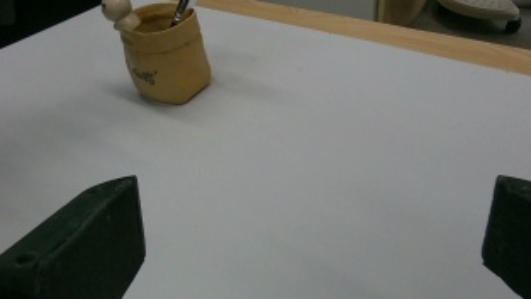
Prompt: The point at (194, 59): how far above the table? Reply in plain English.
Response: Its height is 39 mm.

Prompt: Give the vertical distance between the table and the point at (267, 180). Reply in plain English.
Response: It's 0 mm up.

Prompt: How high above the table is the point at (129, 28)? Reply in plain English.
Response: It's 75 mm up.

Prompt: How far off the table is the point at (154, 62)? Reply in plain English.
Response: It's 48 mm up.

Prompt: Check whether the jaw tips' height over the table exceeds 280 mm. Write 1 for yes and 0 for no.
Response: 0

